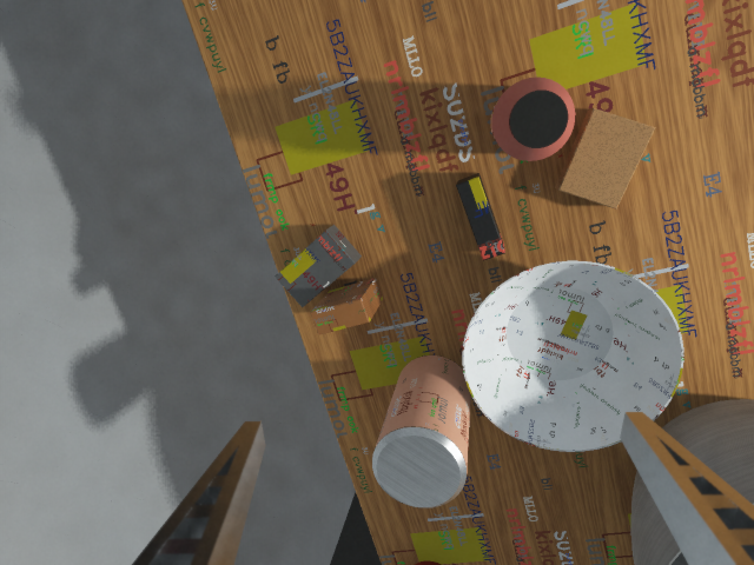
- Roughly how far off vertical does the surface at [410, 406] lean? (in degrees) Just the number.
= 0
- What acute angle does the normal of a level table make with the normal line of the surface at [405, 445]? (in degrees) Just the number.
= 0
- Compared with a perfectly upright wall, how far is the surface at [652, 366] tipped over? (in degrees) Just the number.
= 33
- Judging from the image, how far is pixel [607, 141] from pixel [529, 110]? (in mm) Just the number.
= 117
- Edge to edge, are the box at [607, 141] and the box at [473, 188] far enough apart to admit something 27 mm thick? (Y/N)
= Y
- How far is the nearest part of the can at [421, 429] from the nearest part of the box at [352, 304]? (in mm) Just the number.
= 61
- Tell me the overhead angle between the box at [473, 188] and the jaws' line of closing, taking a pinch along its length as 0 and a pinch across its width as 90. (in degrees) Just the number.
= 70
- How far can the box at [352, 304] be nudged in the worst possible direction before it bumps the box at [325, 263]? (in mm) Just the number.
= 5
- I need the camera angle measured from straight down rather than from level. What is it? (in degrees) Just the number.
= 21
